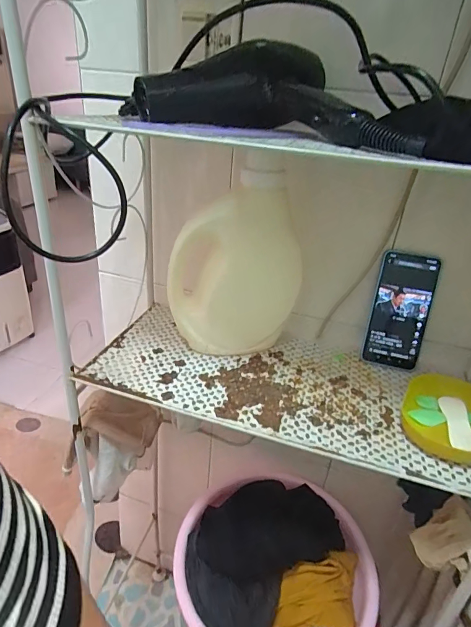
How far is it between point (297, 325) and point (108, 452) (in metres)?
0.375

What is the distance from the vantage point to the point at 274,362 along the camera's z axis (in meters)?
0.585

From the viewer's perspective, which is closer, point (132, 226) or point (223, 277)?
point (223, 277)

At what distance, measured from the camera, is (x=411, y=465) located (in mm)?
439

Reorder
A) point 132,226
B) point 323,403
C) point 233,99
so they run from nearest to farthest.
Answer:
1. point 233,99
2. point 323,403
3. point 132,226

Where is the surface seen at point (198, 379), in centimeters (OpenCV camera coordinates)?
(-5.1, 9.1, 53.8)

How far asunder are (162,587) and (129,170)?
1163 mm

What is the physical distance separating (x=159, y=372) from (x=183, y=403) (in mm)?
75

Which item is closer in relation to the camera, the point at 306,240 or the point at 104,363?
the point at 104,363

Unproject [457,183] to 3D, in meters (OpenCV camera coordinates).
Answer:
(0.303, -0.178, 0.528)

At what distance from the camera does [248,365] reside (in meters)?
0.575

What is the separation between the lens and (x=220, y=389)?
0.522 metres

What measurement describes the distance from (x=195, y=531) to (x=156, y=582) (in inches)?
24.20

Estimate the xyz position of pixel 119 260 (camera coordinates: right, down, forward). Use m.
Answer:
(-0.225, -0.104, 0.748)

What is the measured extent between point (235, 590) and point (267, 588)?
5.1 centimetres

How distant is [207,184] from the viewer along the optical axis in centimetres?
68.8

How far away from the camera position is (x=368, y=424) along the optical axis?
492 mm

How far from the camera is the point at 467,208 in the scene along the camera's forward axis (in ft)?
1.782

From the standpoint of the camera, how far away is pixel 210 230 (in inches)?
20.35

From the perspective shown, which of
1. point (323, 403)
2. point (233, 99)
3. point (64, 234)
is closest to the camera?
point (233, 99)

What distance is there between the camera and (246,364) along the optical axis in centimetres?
57.6

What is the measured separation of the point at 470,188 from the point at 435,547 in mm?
484
